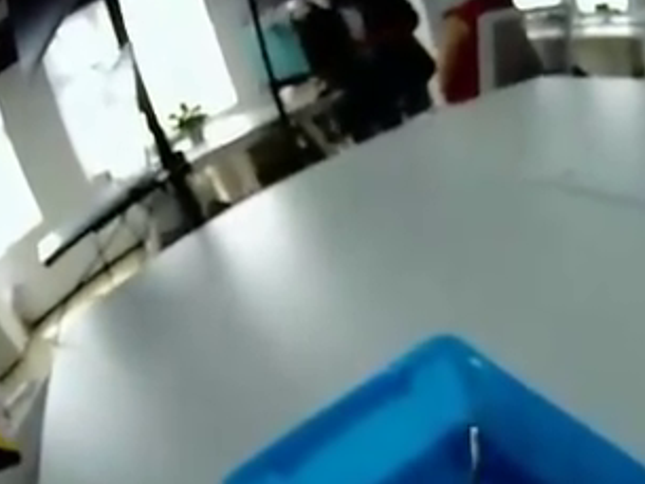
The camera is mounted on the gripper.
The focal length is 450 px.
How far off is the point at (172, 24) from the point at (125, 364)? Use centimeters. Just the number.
410.5
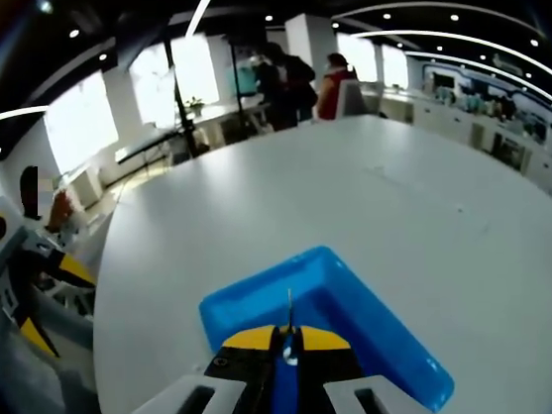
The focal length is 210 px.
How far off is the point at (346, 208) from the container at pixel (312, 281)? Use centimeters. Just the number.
16.4
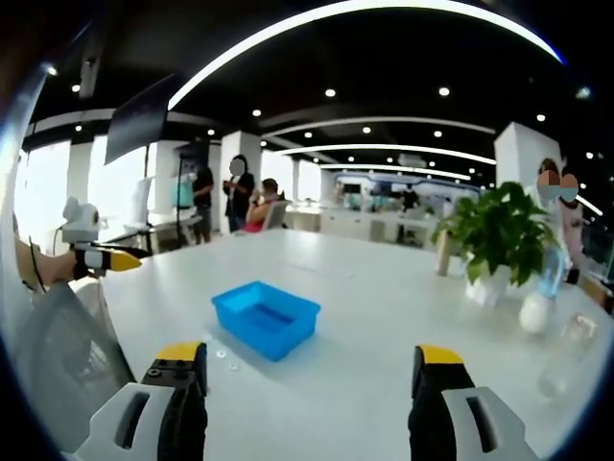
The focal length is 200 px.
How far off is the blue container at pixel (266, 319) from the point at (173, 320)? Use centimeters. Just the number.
20.0
